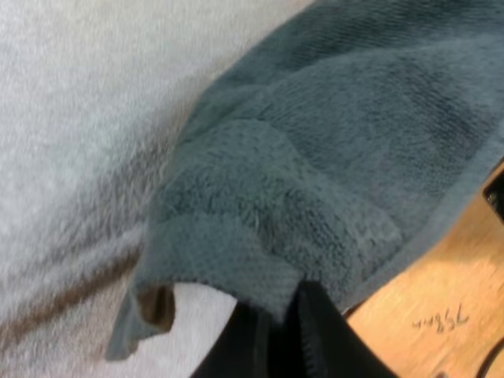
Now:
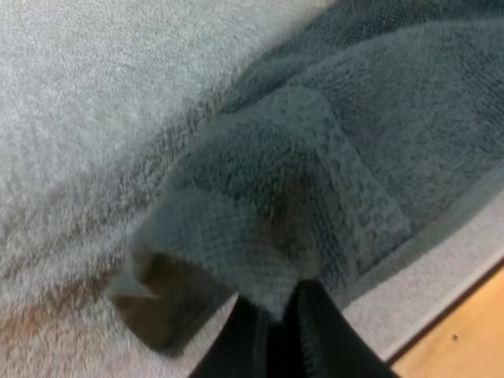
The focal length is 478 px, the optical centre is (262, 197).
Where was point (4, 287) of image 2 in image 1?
out of view
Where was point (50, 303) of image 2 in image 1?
out of view
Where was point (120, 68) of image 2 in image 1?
[37, 146]
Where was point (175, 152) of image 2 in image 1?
[87, 213]
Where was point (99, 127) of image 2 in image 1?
[19, 196]
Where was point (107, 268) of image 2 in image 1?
[27, 317]
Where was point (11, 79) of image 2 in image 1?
out of view
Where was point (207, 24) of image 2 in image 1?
[112, 108]
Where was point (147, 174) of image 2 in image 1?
[62, 233]
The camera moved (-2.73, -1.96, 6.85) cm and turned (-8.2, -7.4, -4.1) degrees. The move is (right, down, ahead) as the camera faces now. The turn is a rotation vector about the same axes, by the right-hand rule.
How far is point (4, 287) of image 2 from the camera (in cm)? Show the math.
In image 1: out of view, so can't triangulate
Depth ≈ 27.4 cm
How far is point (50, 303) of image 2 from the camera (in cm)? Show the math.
In image 1: out of view, so can't triangulate
Depth ≈ 27.9 cm
